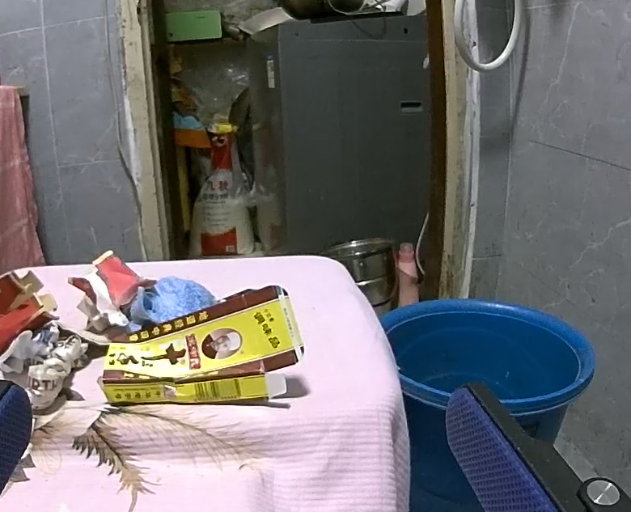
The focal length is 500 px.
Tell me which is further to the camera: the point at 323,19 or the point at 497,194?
the point at 323,19

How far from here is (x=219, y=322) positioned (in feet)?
1.137

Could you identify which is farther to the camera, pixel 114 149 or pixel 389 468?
pixel 114 149

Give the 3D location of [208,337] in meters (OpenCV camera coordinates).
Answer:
(-0.076, 0.059, 0.347)

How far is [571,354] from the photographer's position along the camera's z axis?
1.730 ft

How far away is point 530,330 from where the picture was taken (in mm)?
610

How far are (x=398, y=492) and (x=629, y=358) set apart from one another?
69.1 centimetres

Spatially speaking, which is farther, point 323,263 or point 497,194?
point 497,194

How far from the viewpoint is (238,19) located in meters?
1.944

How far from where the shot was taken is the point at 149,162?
966 mm

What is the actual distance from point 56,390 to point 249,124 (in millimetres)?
1685

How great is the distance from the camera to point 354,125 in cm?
141.4

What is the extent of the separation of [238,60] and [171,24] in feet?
1.098

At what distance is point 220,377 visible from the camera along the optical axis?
12.86 inches

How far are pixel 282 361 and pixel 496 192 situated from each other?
3.153 feet

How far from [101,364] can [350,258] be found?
0.966m

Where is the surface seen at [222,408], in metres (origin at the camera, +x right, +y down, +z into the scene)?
(-0.061, 0.105, 0.325)

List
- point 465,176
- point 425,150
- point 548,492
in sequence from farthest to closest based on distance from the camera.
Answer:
point 425,150 → point 465,176 → point 548,492

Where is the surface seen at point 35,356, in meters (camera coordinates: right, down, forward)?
(-0.219, 0.083, 0.345)

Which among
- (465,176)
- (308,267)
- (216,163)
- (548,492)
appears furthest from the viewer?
(216,163)

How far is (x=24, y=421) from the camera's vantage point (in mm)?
95

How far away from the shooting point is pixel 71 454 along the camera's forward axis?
29.3cm

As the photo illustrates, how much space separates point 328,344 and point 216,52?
191.2 centimetres
